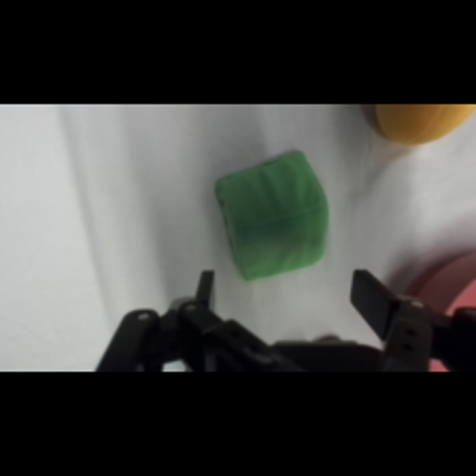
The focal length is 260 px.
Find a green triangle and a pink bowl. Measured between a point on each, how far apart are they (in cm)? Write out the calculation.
Green triangle: at (273, 213), depth ≈ 19.7 cm
Pink bowl: at (460, 298), depth ≈ 18.7 cm
Offset across the image ≈ 14.9 cm
Depth offset = 19.7 - 18.7 = 1.0 cm
Straight-line distance = √(offset across the image² + depth offset²) = √(14.9² + 1.0²) = 14.9 cm
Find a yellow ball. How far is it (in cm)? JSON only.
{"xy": [426, 120], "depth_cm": 17.9}
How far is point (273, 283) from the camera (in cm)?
24.3
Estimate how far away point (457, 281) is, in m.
0.200
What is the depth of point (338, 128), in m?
0.222
